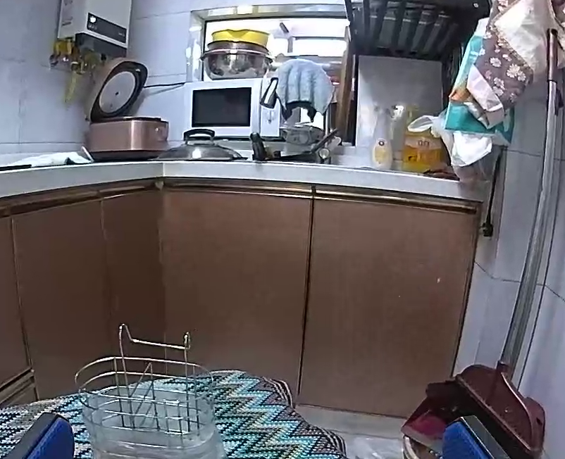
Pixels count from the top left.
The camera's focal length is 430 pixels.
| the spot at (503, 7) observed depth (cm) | 76.2 |
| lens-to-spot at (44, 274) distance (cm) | 77.0 |
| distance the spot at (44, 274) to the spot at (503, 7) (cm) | 110.4 |
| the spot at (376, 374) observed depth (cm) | 121.0 |
